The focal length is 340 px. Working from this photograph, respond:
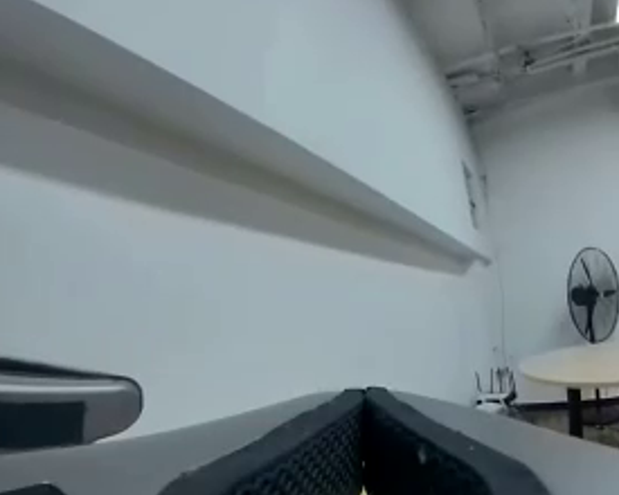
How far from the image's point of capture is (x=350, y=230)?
1.144 m

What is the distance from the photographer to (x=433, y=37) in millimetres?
2140

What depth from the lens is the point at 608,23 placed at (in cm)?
157.8

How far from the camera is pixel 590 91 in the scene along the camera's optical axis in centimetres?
242.6

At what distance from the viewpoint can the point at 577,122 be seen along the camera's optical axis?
2.513 meters

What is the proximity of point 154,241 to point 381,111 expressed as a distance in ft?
2.978

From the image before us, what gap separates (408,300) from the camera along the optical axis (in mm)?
1497

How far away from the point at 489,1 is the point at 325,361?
2.540 meters

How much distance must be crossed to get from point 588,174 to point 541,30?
136.9 cm

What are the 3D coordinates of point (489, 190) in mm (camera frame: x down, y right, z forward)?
(-562, 1780, 3042)

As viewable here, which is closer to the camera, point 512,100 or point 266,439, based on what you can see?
point 266,439

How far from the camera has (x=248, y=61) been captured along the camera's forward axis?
59.8 cm

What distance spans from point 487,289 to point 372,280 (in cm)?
220.9

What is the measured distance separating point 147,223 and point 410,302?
1.232 meters

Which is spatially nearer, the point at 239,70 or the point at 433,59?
the point at 239,70

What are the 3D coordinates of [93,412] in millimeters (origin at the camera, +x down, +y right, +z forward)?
(76, -100, 138)

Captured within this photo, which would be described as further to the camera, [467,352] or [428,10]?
[467,352]

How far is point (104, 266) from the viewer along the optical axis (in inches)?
19.40

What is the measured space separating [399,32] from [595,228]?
2398 millimetres

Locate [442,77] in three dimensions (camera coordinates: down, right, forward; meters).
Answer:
(-1.386, 1.056, 2.422)

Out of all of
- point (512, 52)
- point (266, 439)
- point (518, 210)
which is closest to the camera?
point (266, 439)

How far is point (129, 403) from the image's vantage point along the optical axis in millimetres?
155

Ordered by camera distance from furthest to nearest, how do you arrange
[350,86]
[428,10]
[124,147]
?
[428,10]
[350,86]
[124,147]
